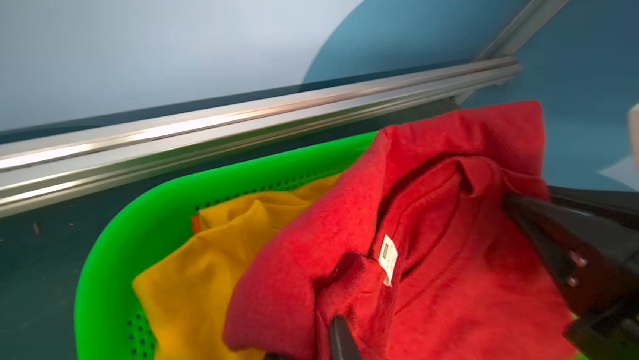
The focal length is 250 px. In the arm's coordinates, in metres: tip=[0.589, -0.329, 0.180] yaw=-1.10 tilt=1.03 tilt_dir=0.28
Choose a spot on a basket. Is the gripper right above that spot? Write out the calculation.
Basket: pixel (116, 245)
Going straight down, the gripper lands at: (316, 307)
Gap right in the image ≈ -0.099 m
Gap up in the image ≈ 0.032 m
Image right, in the arm's axes = (cos(yaw), sin(yaw)) = (cos(-1.10), sin(-1.10)) = (0.454, -0.891)
Image up, in the arm's axes = (-sin(yaw), cos(yaw)) = (0.891, 0.454)
Move = gap right * image right + gap up * image up = -0.099 * (0.454, -0.891) + 0.032 * (0.891, 0.454) = (-0.016, 0.103) m
Target = tip + move = (0.589, -0.329) + (-0.016, 0.103) = (0.573, -0.226) m
Distance to move = sqrt((-0.016)^2 + 0.103^2) = 0.104 m
Lined up (within 0.02 m)? 0.104 >= 0.02, so no
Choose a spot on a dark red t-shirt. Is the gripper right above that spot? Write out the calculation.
Dark red t-shirt: pixel (445, 284)
Going straight down, the gripper lands at: (316, 307)
Gap right in the image ≈ 0.120 m
Gap up in the image ≈ 0.019 m
Image right, in the arm's axes = (cos(yaw), sin(yaw)) = (cos(-1.10), sin(-1.10)) = (0.454, -0.891)
Image up, in the arm's axes = (-sin(yaw), cos(yaw)) = (0.891, 0.454)
Move = gap right * image right + gap up * image up = 0.120 * (0.454, -0.891) + 0.019 * (0.891, 0.454) = (0.071, -0.098) m
Target = tip + move = (0.589, -0.329) + (0.071, -0.098) = (0.660, -0.427) m
Distance to move = sqrt(0.071^2 + (-0.098)^2) = 0.121 m
Lined up (within 0.02 m)? 0.121 >= 0.02, so no
